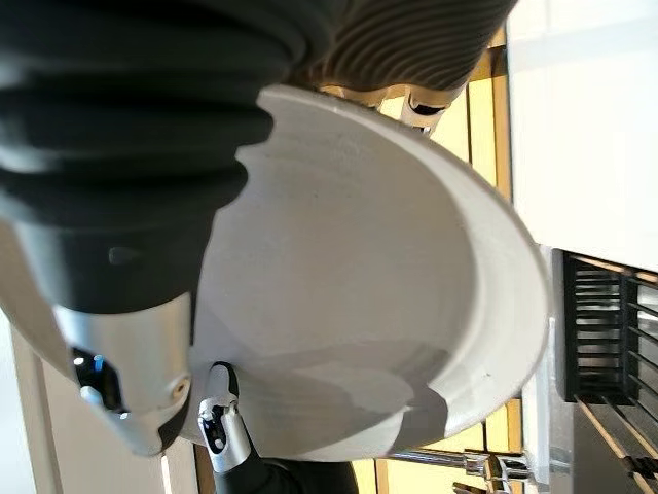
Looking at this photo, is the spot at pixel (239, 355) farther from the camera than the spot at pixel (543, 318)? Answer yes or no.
Yes
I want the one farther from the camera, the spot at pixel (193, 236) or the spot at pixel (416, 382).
The spot at pixel (416, 382)
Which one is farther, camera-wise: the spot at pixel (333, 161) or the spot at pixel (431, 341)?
The spot at pixel (431, 341)
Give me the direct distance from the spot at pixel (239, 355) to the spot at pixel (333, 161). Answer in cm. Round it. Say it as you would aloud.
Fourteen centimetres
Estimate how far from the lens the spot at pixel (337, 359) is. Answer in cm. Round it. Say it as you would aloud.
Nineteen centimetres
